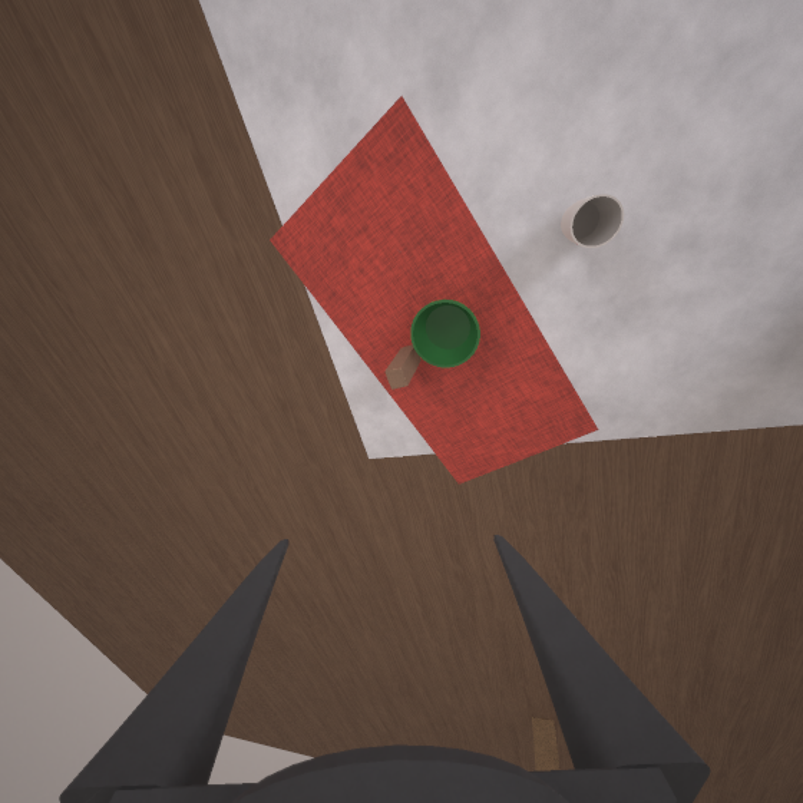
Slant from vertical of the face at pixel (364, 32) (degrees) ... 90
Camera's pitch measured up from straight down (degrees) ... 31
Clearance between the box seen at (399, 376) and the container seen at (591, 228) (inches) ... 8
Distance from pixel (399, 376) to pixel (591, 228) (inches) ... 10
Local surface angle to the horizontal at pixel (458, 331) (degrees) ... 0
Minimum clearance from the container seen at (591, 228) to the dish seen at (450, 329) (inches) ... 5
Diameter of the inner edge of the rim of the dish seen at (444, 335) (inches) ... 3
